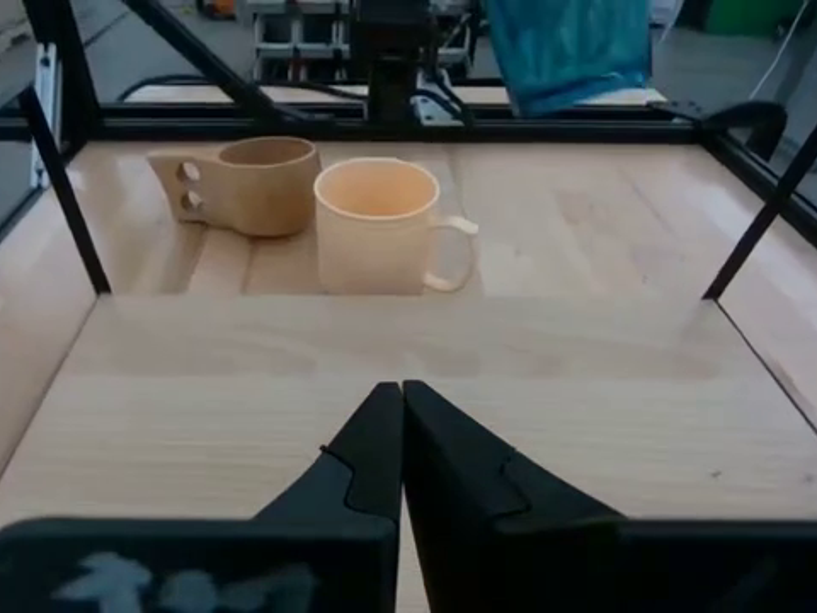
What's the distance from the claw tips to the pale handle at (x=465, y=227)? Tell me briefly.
About 271 millimetres straight-line.

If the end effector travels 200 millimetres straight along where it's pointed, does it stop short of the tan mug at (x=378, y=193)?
yes

